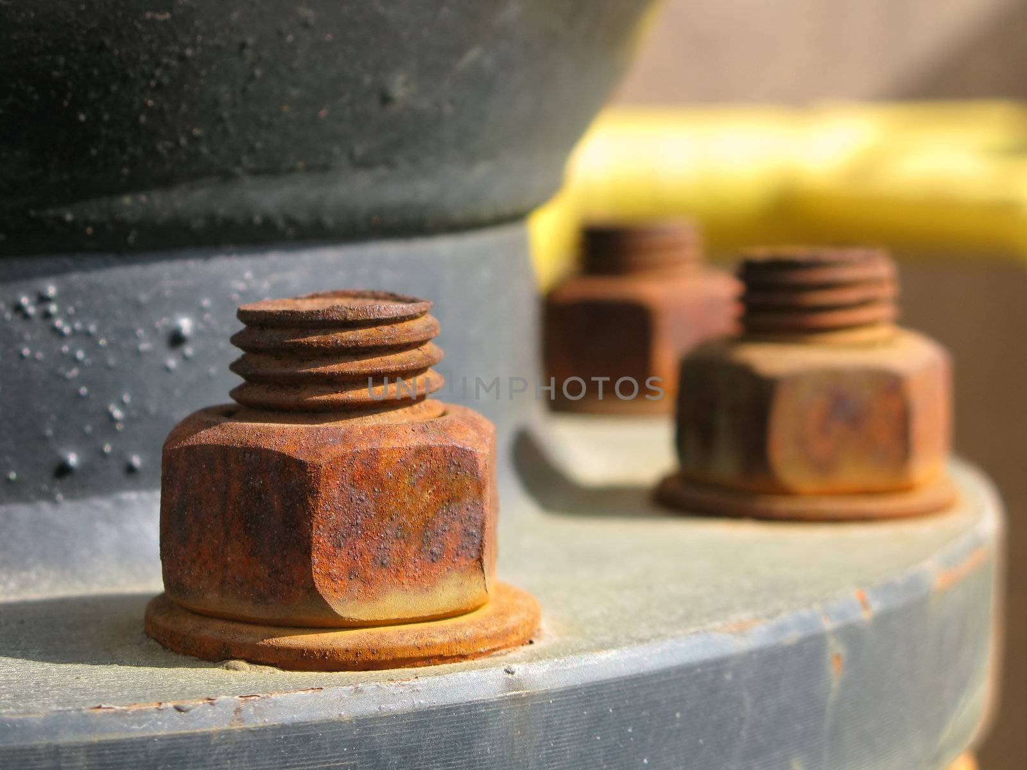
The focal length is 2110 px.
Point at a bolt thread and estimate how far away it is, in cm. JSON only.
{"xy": [337, 352], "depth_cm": 20.4}
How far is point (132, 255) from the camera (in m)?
0.24
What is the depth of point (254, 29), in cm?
22.5
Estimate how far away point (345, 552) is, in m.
0.20
